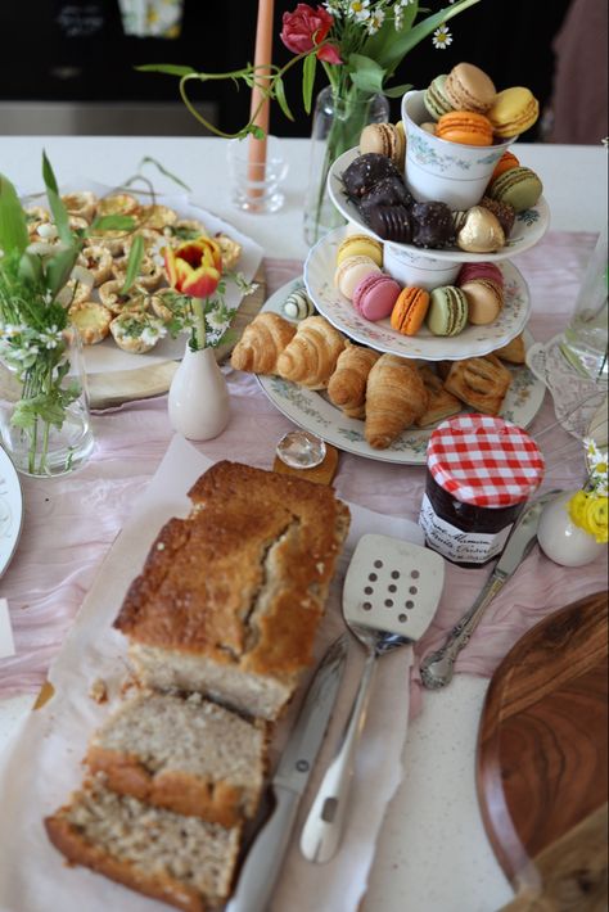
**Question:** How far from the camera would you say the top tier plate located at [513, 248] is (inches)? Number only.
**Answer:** 38.2

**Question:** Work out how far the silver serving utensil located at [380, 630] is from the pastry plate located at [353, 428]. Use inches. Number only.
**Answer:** 8.0

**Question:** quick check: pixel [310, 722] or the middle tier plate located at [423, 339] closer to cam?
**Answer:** pixel [310, 722]

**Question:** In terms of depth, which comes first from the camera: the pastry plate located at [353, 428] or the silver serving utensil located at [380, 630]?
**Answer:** silver serving utensil

